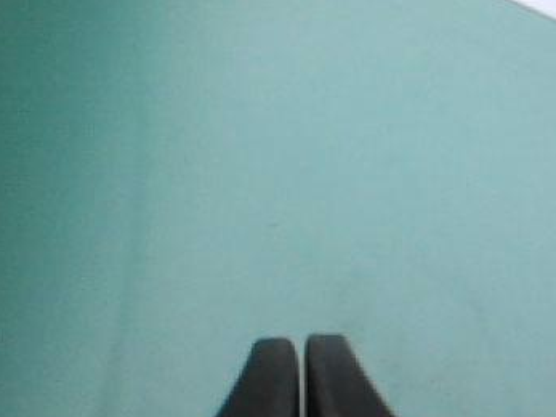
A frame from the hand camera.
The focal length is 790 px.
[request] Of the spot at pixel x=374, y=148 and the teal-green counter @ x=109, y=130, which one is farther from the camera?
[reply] the spot at pixel x=374, y=148
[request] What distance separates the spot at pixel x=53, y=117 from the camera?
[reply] about 37cm
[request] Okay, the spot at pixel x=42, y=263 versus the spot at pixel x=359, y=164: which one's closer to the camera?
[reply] the spot at pixel x=42, y=263
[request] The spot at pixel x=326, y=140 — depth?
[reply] about 42cm
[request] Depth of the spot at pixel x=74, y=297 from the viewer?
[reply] about 34cm
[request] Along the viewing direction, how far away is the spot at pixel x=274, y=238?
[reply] about 39cm
